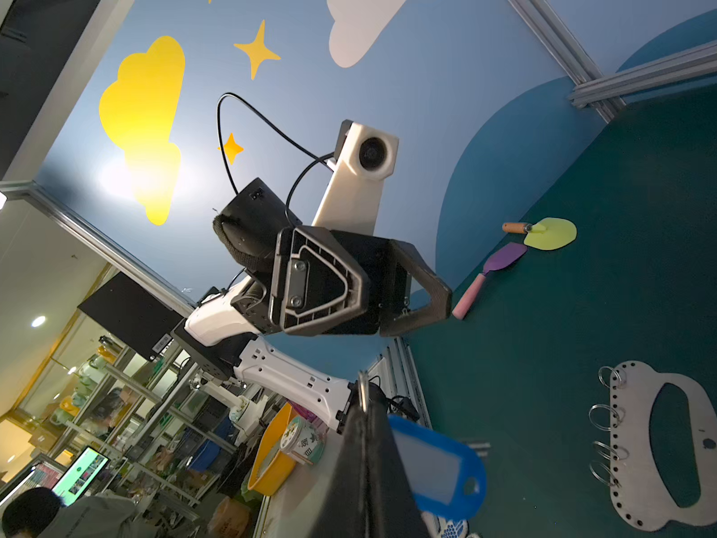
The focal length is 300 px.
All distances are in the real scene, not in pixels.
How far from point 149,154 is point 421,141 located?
639mm

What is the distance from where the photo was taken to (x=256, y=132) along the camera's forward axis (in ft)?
2.261

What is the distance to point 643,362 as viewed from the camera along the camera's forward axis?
13.37 inches

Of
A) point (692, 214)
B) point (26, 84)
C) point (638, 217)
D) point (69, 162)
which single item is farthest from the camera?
point (26, 84)

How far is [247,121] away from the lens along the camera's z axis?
0.681 meters

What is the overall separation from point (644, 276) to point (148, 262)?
99.2 centimetres

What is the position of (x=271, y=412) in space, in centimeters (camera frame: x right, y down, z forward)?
(-36.3, 55.8, 132.4)

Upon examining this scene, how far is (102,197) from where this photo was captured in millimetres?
728

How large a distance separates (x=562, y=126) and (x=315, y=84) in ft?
1.910

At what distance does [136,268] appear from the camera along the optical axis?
761mm

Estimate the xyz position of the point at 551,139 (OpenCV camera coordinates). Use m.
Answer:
(0.460, -0.290, 0.690)

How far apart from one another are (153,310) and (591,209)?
1092 mm

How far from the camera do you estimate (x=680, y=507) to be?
0.263 meters

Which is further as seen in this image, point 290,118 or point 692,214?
point 290,118

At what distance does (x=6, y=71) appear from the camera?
1848 mm

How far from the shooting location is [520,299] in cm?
55.0

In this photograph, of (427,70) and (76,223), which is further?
(76,223)

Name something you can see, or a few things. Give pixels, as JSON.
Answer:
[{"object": "keyring", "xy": [619, 454]}, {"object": "keys", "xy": [438, 465]}]
